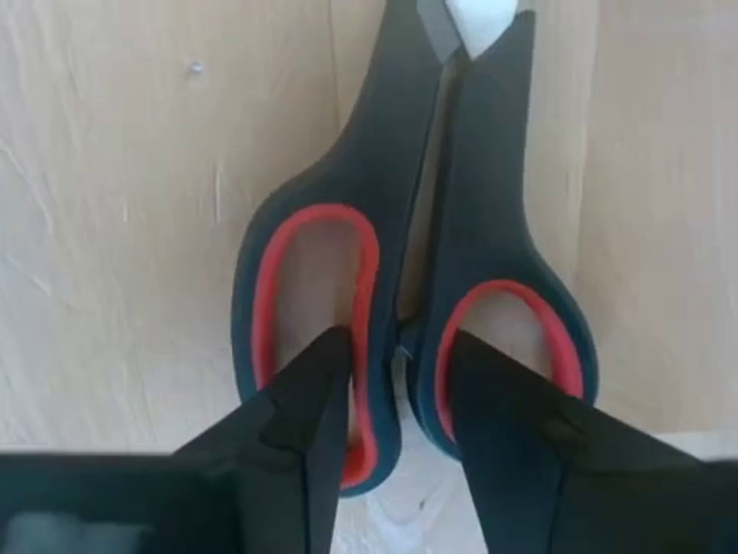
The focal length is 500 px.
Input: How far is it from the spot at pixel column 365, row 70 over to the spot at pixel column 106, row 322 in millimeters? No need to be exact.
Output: 64 millimeters
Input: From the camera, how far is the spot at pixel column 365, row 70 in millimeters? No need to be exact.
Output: 78 millimeters
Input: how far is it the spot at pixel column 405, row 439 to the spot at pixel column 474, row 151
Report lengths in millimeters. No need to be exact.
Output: 59 millimeters
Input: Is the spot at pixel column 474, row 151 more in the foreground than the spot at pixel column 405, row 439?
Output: yep
